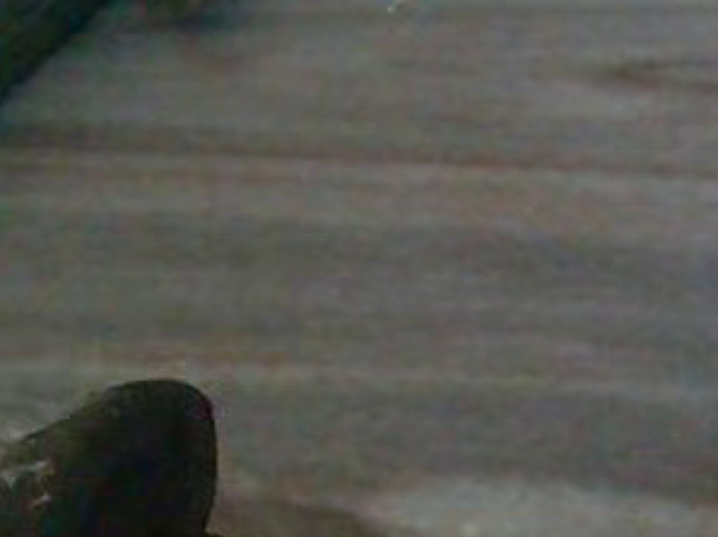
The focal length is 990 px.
The camera depth at the point at <627, 34> is 20.5 centimetres.
The distance from the camera to the point at <78, 258> is 16.8 centimetres.
The estimated depth of the point at <152, 372> from the camera is 14.4 centimetres.
Of the point at <126, 347> and the point at <596, 63>, the one nearer the lens is the point at <126, 347>.
The camera is separated from the point at <511, 490> by 12.0 centimetres.
The point at <507, 492> has a depth from the camera of 12.0 centimetres.
